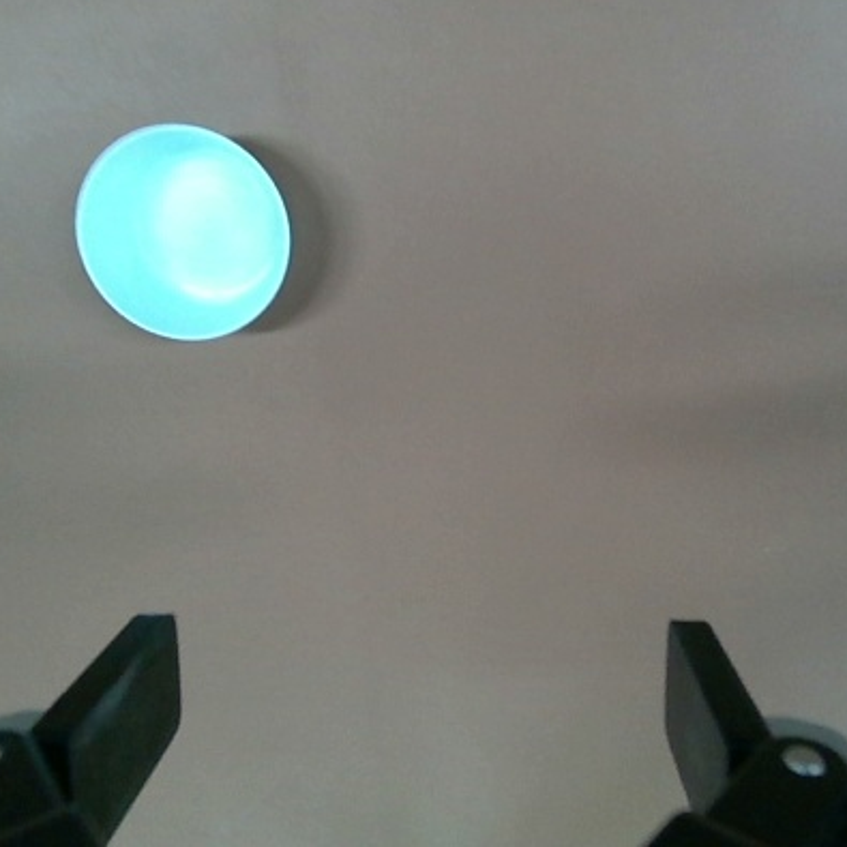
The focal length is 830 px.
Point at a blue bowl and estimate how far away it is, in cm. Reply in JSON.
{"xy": [183, 224], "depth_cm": 49.7}
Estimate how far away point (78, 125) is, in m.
0.488
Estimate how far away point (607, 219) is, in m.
0.496
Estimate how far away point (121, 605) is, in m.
0.561
